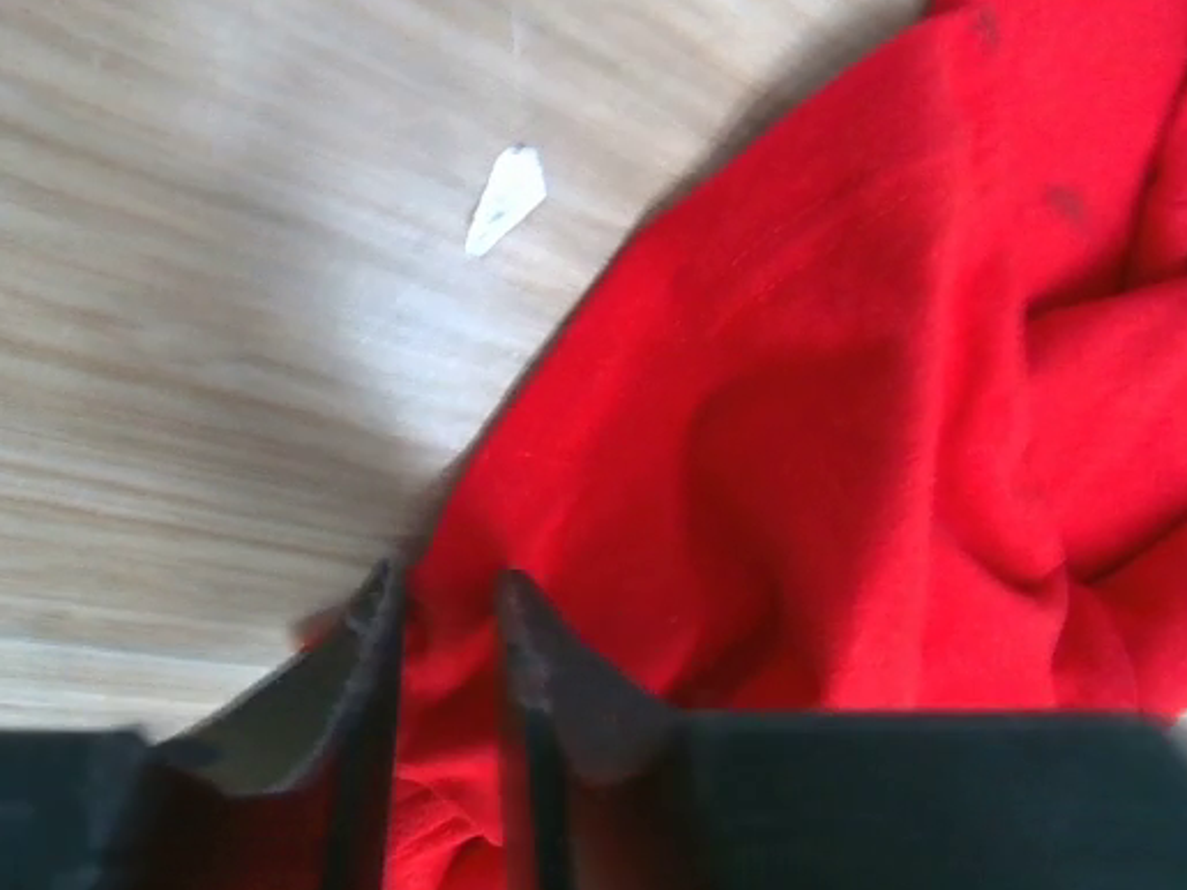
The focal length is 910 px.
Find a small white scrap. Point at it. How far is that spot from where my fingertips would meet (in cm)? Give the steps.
Where the fingertips would meet: pixel (451, 584), depth ~ 14.9 cm
Small white scrap: pixel (512, 192), depth ~ 13.2 cm
Ahead = object depth - fingertip depth = 13.2 - 14.9 = -1.7 cm
Right of the fingertips ~ 0.9 cm
Down from the fingertips ~ -5.9 cm
Distance = sqrt(ahead**2 + right**2 + down**2) = sqrt((-1.7)**2 + 0.9**2 + (-5.9)**2) = 6.2 cm
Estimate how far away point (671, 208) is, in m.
0.141
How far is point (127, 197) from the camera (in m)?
0.112
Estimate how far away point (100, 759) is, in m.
0.033
